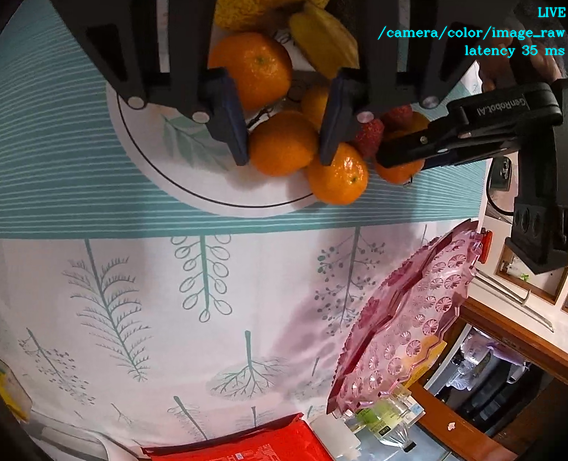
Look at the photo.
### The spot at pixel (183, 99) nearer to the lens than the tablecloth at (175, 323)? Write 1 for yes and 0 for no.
1

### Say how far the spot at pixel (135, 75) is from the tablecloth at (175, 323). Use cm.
15.8

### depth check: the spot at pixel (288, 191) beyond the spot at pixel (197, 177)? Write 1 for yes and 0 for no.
1

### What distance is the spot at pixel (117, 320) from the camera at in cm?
12.3

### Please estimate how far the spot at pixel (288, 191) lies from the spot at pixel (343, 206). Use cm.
5.1

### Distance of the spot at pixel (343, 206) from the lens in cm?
17.4

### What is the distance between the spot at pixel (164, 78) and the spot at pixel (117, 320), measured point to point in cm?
16.1

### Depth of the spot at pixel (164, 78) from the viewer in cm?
5.7

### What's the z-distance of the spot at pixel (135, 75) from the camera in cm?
4.8

